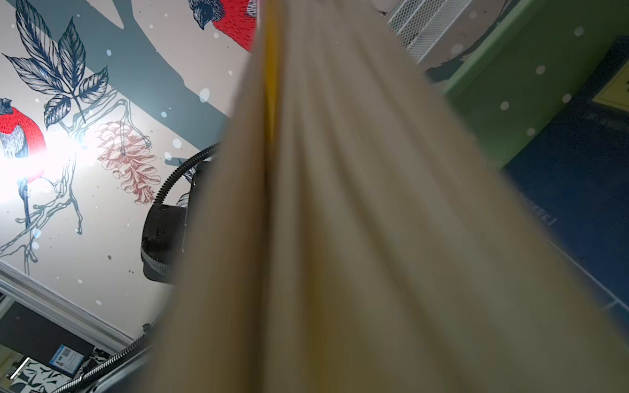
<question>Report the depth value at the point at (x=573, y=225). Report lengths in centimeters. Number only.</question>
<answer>18.8</answer>
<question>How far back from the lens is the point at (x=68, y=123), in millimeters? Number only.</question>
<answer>539</answer>
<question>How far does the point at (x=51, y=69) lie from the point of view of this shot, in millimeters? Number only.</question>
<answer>503</answer>
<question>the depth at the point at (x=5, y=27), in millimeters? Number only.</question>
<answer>470</answer>
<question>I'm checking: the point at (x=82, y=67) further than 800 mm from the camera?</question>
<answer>no</answer>
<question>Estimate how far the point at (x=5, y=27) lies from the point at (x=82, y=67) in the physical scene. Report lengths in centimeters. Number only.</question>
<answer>13.7</answer>
